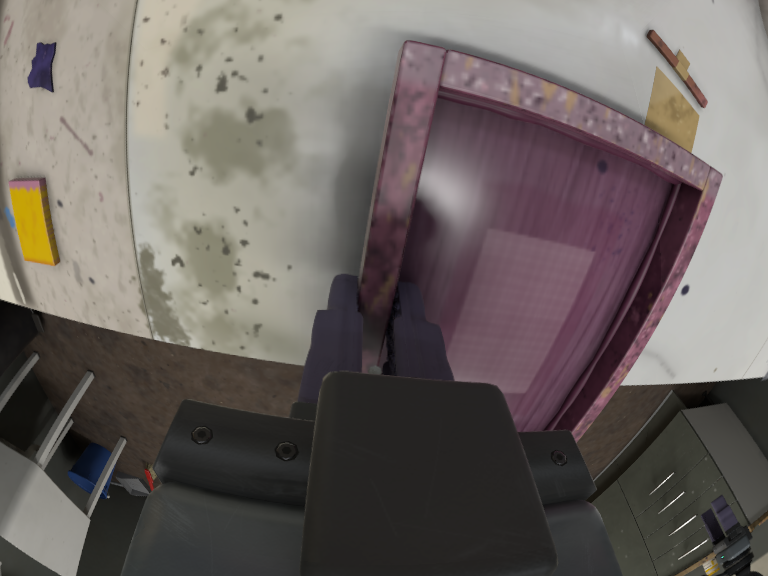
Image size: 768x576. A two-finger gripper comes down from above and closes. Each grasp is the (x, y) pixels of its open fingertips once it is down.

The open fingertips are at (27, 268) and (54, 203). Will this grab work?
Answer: No

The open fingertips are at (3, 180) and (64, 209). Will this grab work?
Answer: Yes

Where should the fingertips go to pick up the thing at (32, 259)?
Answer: [[12, 218], [61, 222]]

